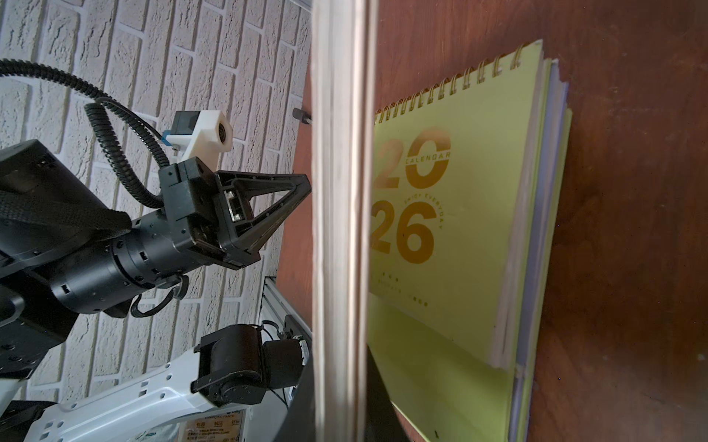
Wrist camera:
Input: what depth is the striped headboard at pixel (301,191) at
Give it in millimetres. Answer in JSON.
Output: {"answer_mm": null}
Input: At which pixel can you see a lime green calendar, and how far away, in millimetres? Answer in JSON.
Output: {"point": [460, 214], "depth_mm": 126}
